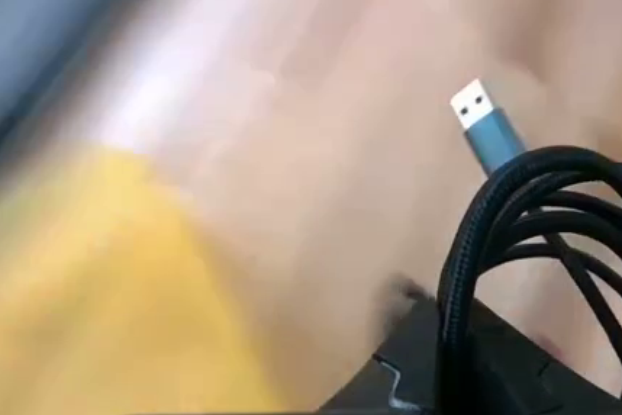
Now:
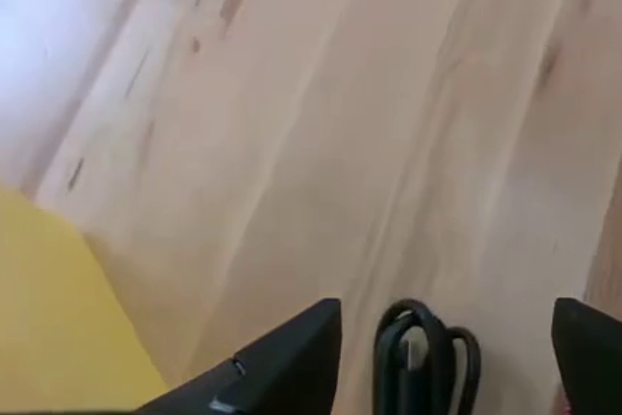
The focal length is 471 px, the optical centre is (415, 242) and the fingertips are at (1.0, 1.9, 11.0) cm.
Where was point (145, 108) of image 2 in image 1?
[224, 136]
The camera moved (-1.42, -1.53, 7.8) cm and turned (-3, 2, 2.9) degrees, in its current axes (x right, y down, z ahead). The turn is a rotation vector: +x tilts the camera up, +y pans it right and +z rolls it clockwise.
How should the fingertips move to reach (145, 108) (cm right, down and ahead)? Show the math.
Match in image 1: (224, 136)
Lens distortion: small
Without the rotation = (224, 136) rotated by (3, -2, -2.9) degrees = (196, 118)
Shift in x = 196 − 145 = 51 px
Pixels from centre = 196 − 415 = -219 px
Depth = (focal length × move right − pixels from centre × move ahead) / shift = (471 × (-1.42) − (-219) × 7.8) / 51 = (-668.82 − (-1708.2)) / 51 = 1039.38 / 51 = 20.4 cm
Right of the camera = (x − centre x) × depth / focal length = (145 − 415) × 20.4 / 471 = -11.7 cm
Down from the camera = (y − centre y) × depth / focal length = (108 − 242) × 20.4 / 471 = -5.8 cm
Offset = (right, down, depth) − fingertips = (-11.7, -5.8, 20.4) − (1.0, 1.9, 11.0) = (-12.7, -7.7, 9.4) cm
Is that point where the fingertips would close? no
